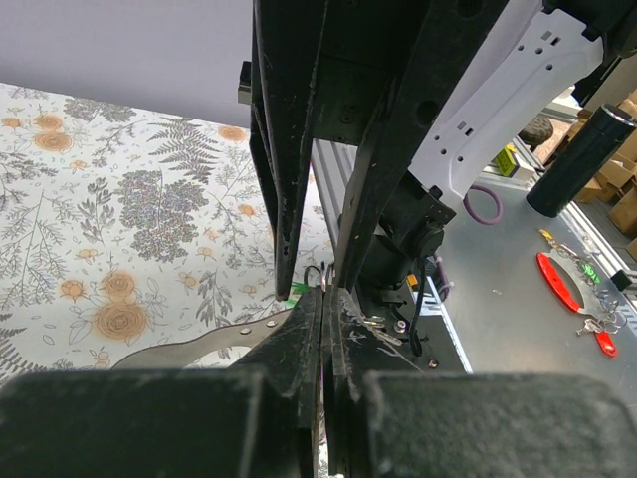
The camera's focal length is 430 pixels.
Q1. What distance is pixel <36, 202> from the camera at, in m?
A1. Roughly 0.462 metres from the viewpoint.

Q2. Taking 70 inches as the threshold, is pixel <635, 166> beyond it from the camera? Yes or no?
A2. yes

